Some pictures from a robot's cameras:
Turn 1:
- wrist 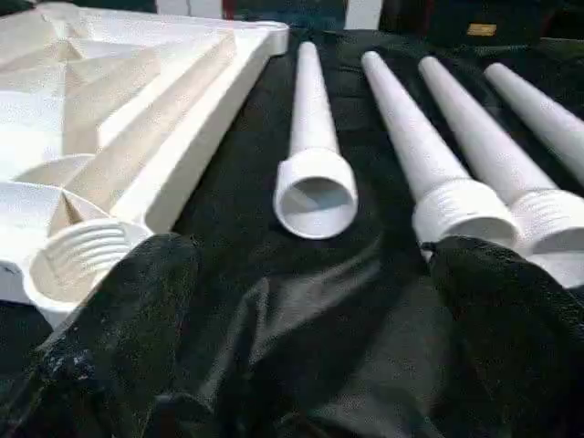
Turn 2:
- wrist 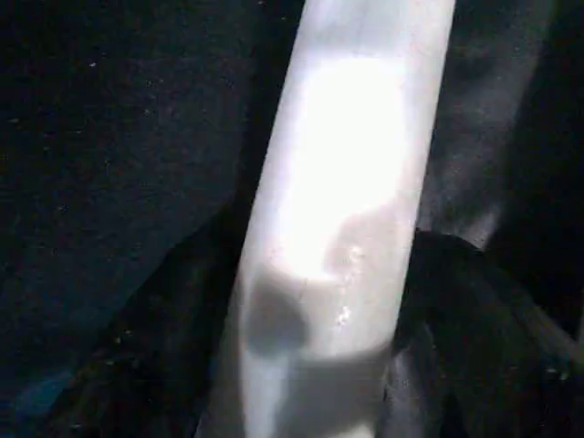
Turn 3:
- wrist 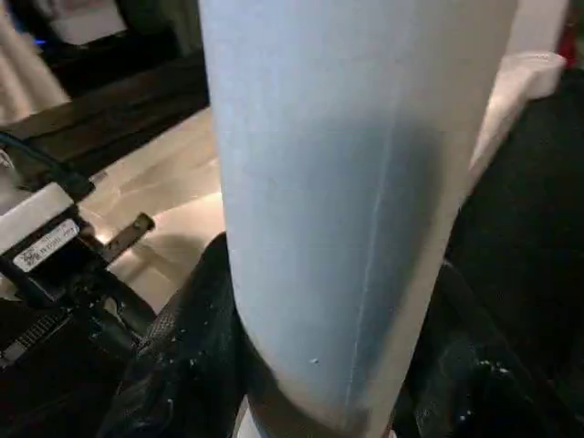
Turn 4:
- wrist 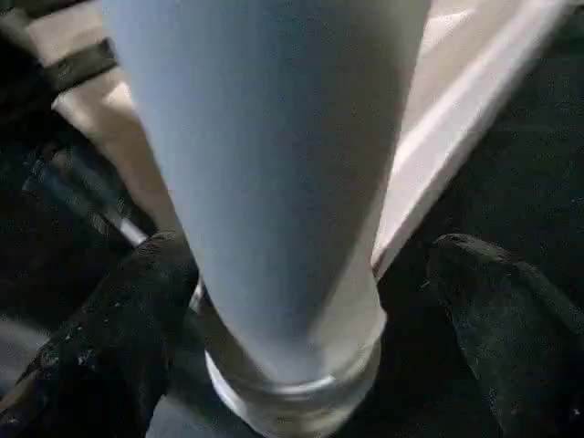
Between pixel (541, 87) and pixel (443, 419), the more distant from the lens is pixel (541, 87).
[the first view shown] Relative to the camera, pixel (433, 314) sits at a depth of 22.3 cm.
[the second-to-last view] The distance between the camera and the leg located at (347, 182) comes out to 4.7 cm.
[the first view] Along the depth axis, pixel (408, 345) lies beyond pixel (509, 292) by 13.7 cm.
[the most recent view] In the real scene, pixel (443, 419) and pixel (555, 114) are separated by 23.3 cm, point to point.
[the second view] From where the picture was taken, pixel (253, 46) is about 11.7 cm away.
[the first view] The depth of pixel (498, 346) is 7.1 cm.
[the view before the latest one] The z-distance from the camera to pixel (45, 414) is 22.8 cm.
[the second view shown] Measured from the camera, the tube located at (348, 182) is 7.9 cm away.
